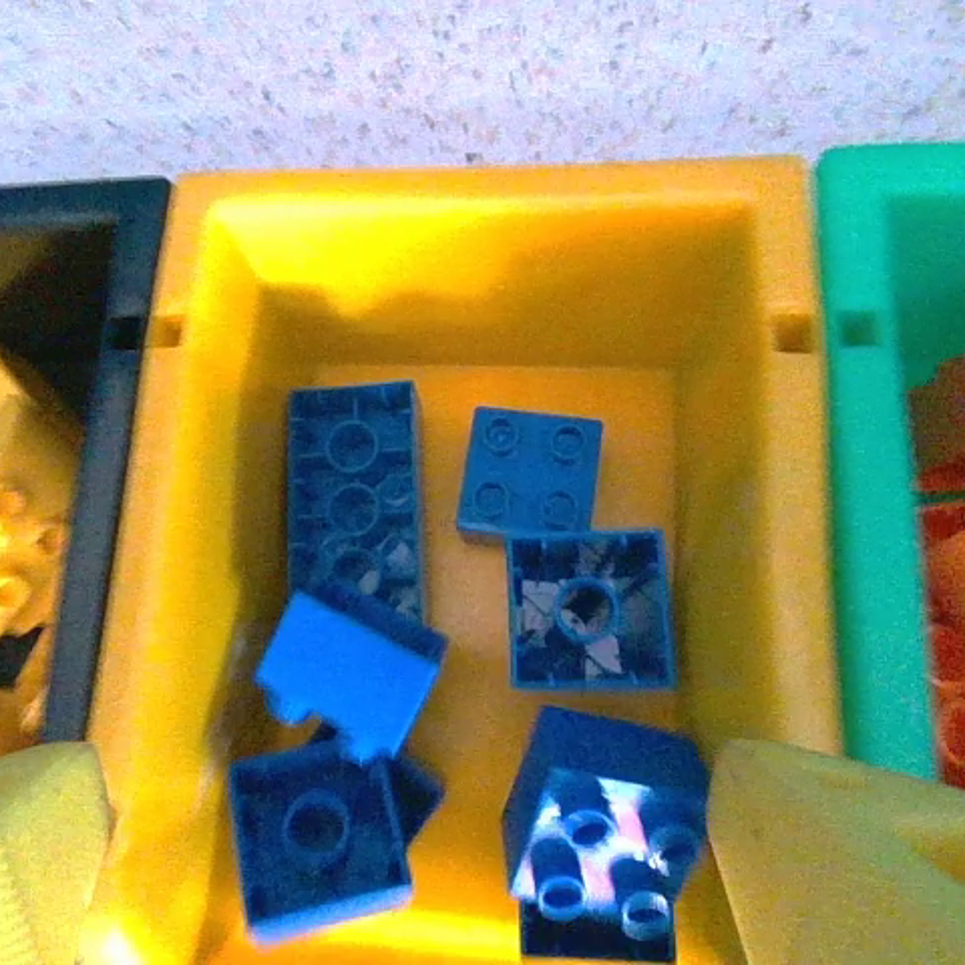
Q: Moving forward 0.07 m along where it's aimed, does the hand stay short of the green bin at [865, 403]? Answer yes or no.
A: no
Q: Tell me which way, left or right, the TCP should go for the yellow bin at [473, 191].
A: right
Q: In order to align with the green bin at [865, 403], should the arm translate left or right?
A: right
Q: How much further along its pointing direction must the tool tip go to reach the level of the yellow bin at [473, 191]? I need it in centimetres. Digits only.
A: 8.8
